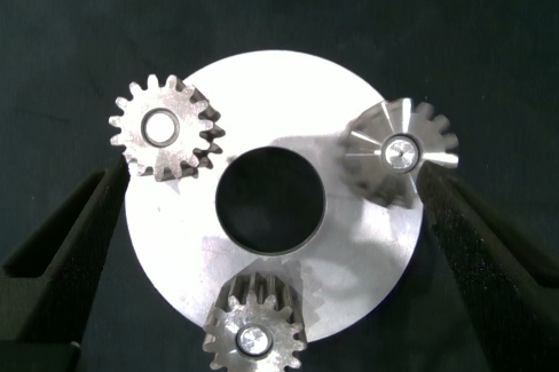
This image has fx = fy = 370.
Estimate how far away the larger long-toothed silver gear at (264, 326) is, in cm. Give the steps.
Actual span: about 4.0 cm
Endpoints: (204, 326), (302, 326)
Apparent span = 302 - 204 = 98 px
Distance = focal length * actual span / apparent span = 370 * 4.0 / 98 = 15.1 cm
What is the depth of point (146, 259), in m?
0.18
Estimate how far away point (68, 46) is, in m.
0.18
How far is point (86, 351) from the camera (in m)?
0.19
